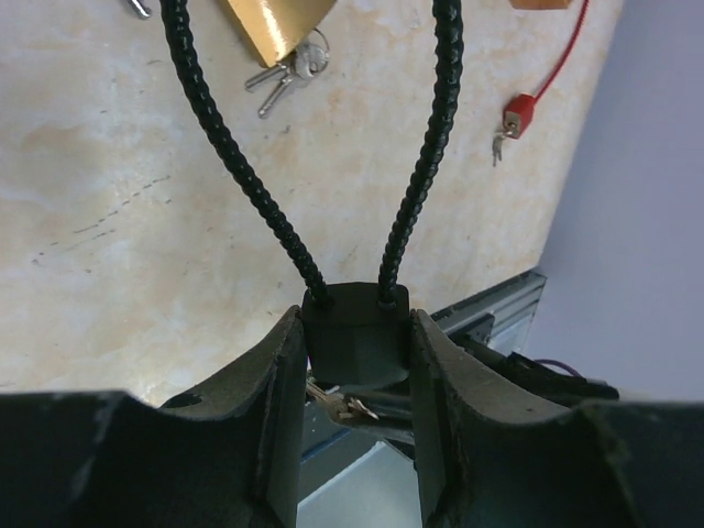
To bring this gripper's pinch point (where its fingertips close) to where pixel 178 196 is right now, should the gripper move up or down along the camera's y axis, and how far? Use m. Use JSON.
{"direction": "up", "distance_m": 0.053}

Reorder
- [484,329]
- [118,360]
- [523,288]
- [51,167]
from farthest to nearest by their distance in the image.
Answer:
[523,288] > [484,329] > [118,360] > [51,167]

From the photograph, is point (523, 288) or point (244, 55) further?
point (523, 288)

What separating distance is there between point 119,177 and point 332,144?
13.2cm

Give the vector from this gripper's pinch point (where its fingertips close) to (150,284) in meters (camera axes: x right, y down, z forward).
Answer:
(-0.108, -0.009, 0.072)

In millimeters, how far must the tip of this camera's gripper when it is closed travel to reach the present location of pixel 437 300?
341

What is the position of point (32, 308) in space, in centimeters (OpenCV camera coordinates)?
(-14.1, 1.9, 18.4)

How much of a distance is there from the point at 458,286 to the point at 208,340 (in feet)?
1.06

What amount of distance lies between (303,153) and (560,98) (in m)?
0.41

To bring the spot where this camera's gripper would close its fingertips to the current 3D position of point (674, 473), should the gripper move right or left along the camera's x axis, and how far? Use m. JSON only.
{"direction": "right", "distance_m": 0.021}

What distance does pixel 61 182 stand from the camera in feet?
0.57

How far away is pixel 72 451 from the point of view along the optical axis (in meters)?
0.03

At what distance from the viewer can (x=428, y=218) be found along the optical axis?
0.40 m

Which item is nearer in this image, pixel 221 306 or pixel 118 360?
pixel 118 360

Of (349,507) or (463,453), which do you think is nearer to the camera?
(463,453)

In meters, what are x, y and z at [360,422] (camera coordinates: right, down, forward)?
(0.001, 0.071, 0.192)

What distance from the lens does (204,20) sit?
0.633ft

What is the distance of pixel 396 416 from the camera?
192 millimetres

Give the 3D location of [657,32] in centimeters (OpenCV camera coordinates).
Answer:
(41.6, -32.2, 59.0)

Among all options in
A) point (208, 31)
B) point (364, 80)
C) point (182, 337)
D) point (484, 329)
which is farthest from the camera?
point (484, 329)

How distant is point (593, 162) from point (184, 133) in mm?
655

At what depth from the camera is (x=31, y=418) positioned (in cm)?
3.3

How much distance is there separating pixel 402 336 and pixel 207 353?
6.88 inches

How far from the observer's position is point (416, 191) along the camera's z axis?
0.362 feet

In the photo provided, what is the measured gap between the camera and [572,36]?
488 mm

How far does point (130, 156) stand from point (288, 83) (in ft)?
0.30

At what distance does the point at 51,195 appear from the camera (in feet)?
0.57
